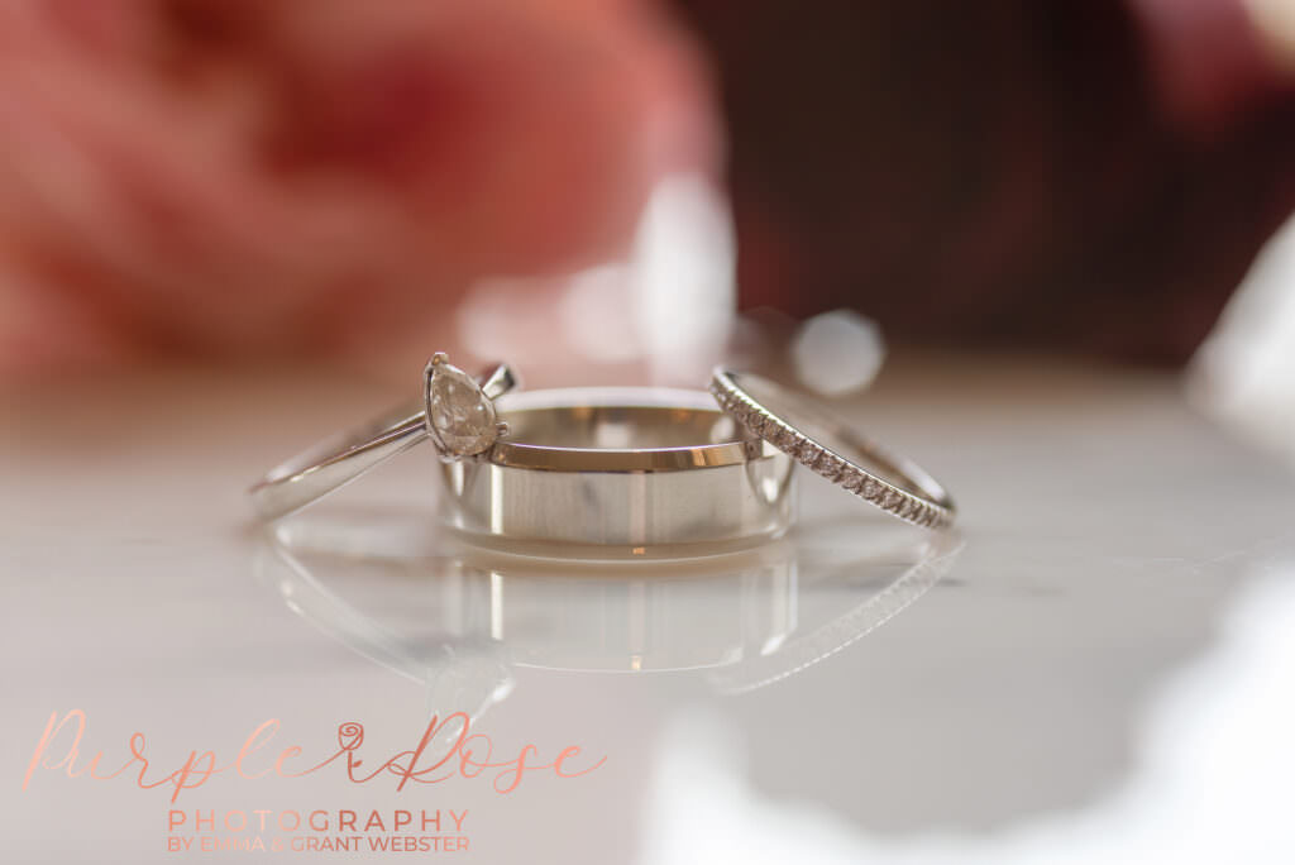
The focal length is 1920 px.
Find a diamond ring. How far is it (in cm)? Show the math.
Position in the image: (393, 435)
Endpoints: (254, 502), (516, 381)
Apparent size = √((516 - 254)² + (502 - 381)²) = 289 px
Actual size ≈ 1.8 cm
Depth = focal length × actual size / apparent size = 1920 × 1.8 / 289 = 12.0 cm
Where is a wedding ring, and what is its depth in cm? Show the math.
Position in the image: (619, 478)
Endpoints: (440, 476), (791, 478)
Apparent size = √((791 - 440)² + (478 - 476)²) = 351 px
Actual size ≈ 2.2 cm
Depth = focal length × actual size / apparent size = 1920 × 2.2 / 351 = 12.0 cm
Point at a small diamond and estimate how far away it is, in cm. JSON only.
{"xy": [460, 412], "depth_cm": 11.8}
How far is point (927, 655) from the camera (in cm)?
10.2
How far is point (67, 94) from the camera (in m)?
0.173
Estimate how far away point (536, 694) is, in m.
0.097
